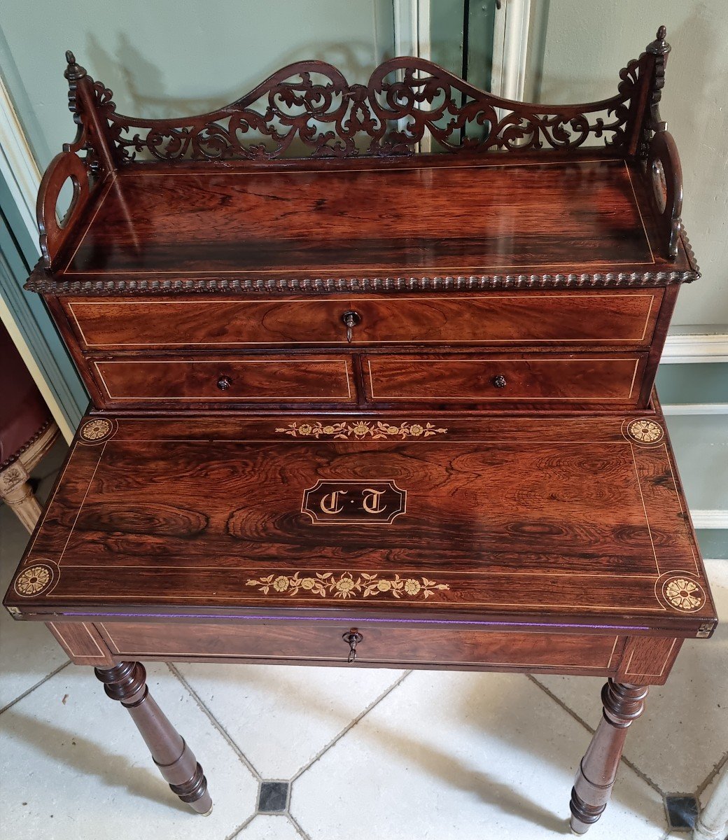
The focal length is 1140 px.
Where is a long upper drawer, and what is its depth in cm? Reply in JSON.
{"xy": [369, 318], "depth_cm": 135.6}
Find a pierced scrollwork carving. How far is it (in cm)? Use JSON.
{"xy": [366, 117], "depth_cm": 147.3}
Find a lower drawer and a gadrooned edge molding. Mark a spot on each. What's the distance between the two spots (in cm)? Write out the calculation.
Lower drawer: pixel (369, 647), depth ≈ 134.9 cm
Gadrooned edge molding: pixel (362, 282), depth ≈ 130.7 cm
Difference across the image ≈ 42.8 cm
Depth difference = 134.9 − 130.7 = 4.2 cm
Total distance = √(difference across the image² + depth difference²) = √(42.8² + 4.2²) = 43.0 cm
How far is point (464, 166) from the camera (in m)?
1.476
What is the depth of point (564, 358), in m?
1.377
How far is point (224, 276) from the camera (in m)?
1.332
